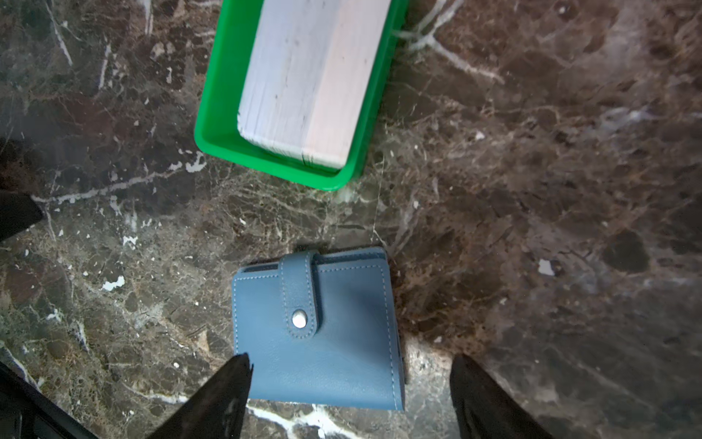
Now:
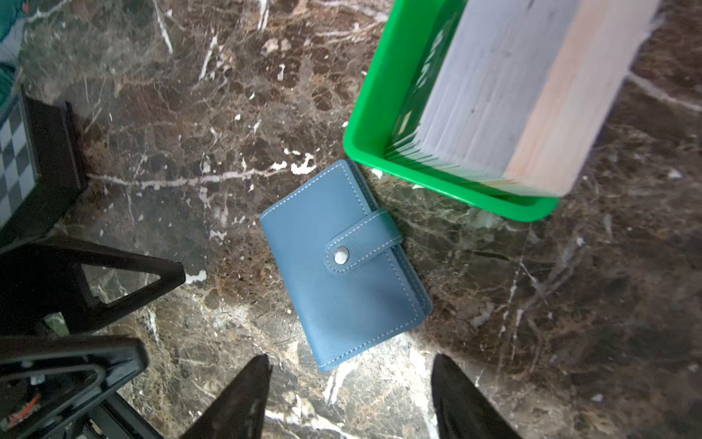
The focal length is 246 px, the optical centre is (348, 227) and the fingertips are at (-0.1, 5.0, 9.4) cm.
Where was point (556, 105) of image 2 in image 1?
[332, 84]
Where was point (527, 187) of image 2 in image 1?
[322, 161]
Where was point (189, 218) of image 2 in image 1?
[104, 227]
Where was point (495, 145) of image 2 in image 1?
[294, 125]
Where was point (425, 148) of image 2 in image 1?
[247, 135]
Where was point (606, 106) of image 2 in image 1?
[365, 79]
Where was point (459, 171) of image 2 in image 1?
[282, 152]
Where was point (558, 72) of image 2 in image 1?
[332, 56]
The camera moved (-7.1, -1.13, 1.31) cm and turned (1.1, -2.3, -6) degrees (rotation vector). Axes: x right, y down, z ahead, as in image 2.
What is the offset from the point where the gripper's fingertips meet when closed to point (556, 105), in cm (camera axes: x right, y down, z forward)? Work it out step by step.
In image 1: (332, 84)
Lens distortion: small
Without the rotation = (332, 84) rotated by (-1.1, 2.3, 6) degrees = (357, 90)
Parallax in x = 357 − 556 = -199 px
Pixels from centre = 357 − 348 = 9 px
Depth = (focal length × move right − pixels from centre × move ahead) / parallax = (246 × (-7.1) − 9 × 1.31) / (-199) = (-1746.6 − 11.79) / (-199) = -1758.39 / (-199) = 8.8 cm
Right of the camera ≈ 7.5 cm
Down from the camera ≈ -4.2 cm
Offset = (right, down, depth) − fingertips = (7.5, -4.2, 8.8) − (-0.1, 5.0, 9.4) = (7.6, -9.2, -0.6) cm
Between the fingers? no
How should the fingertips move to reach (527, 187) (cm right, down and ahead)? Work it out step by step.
In image 1: (322, 161)
Lens distortion: small
Without the rotation = (322, 161) rotated by (-1.1, 2.3, 6) degrees = (339, 164)
Parallax in x = 339 − 527 = -188 px
Pixels from centre = 339 − 348 = -9 px
Depth = (focal length × move right − pixels from centre × move ahead) / parallax = (246 × (-7.1) − (-9) × 1.31) / (-188) = (-1746.6 − (-11.79)) / (-188) = -1734.81 / (-188) = 9.2 cm
Right of the camera = (x − centre x) × depth / focal length = (527 − 348) × 9.2 / 246 = 6.7 cm
Down from the camera = (y − centre y) × depth / focal length = (187 − 227) × 9.2 / 246 = -1.5 cm
Offset = (right, down, depth) − fingertips = (6.7, -1.5, 9.2) − (-0.1, 5.0, 9.4) = (6.8, -6.5, -0.2) cm
Between the fingers? no
